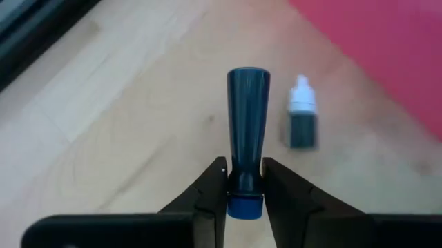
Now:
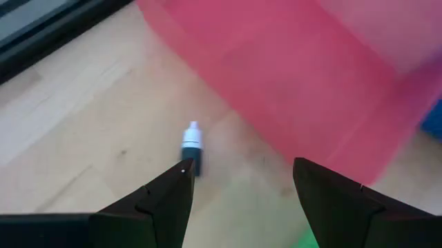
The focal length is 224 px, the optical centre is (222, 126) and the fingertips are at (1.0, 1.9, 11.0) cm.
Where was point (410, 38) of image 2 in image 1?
out of view
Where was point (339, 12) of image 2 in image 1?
out of view
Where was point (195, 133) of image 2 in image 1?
[306, 95]
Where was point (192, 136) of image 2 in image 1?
[302, 99]
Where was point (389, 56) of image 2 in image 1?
out of view
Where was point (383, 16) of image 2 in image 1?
out of view
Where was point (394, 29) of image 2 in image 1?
out of view
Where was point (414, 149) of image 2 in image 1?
out of view
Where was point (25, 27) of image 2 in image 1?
out of view
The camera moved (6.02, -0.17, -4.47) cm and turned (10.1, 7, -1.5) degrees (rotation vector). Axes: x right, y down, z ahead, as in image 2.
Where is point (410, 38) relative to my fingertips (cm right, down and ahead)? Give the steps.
Same point in image 1: out of view, so can't triangulate
Estimated depth ≈ 22.0 cm
Right of the camera ≈ 18.7 cm
Down from the camera ≈ -8.8 cm
From the fingertips = (right, down, depth) - fingertips = (18.7, -8.8, 22.0) - (1.0, 1.9, 11.0) = (17.7, -10.7, 11.0) cm
Between the fingers? no
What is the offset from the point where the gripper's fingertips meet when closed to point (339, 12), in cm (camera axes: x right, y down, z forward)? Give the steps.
Same point in image 1: out of view, so can't triangulate
Estimated depth ≈ 24.8 cm
Right of the camera ≈ 13.1 cm
Down from the camera ≈ -12.8 cm
From the fingertips = (right, down, depth) - fingertips = (13.1, -12.8, 24.8) - (1.0, 1.9, 11.0) = (12.1, -14.7, 13.8) cm
Between the fingers? no
